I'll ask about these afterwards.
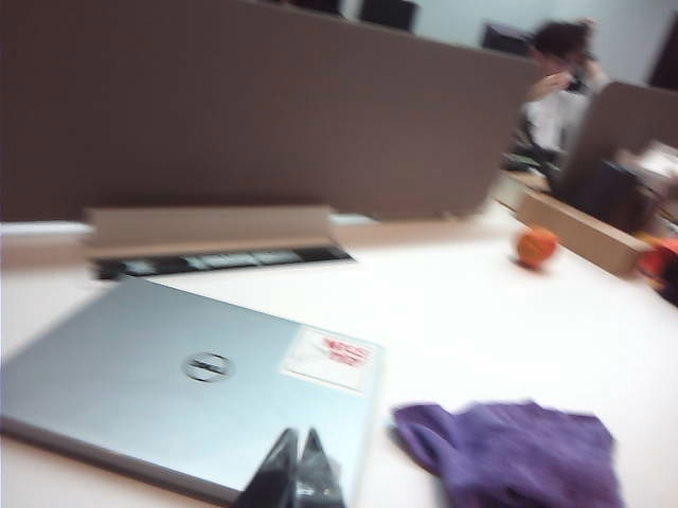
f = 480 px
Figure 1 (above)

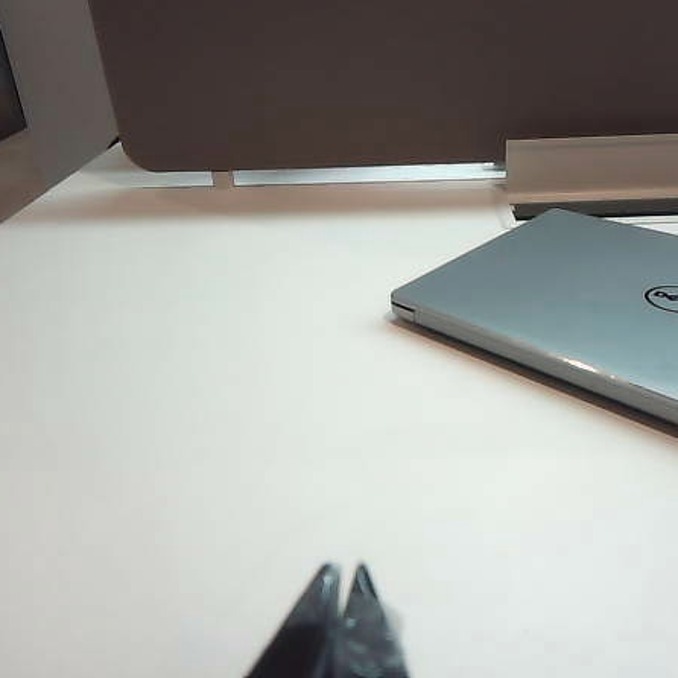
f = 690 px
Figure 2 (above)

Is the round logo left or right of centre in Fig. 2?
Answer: Right
